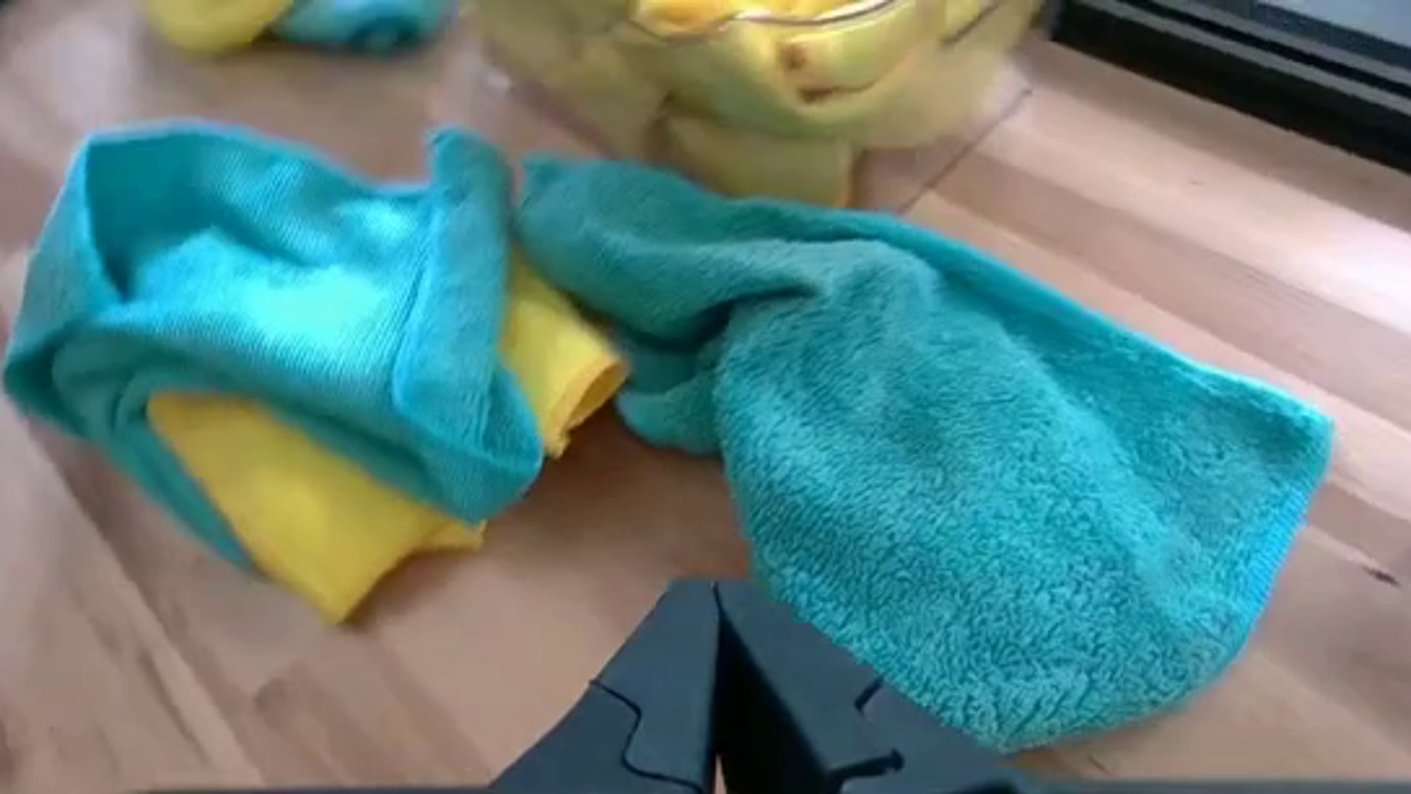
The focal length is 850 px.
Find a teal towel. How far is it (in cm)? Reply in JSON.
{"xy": [1025, 489], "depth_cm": 23.2}
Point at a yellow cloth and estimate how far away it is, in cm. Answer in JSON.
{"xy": [328, 528], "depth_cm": 26.9}
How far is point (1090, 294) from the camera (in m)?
0.289
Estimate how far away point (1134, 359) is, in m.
0.263
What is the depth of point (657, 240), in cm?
27.1
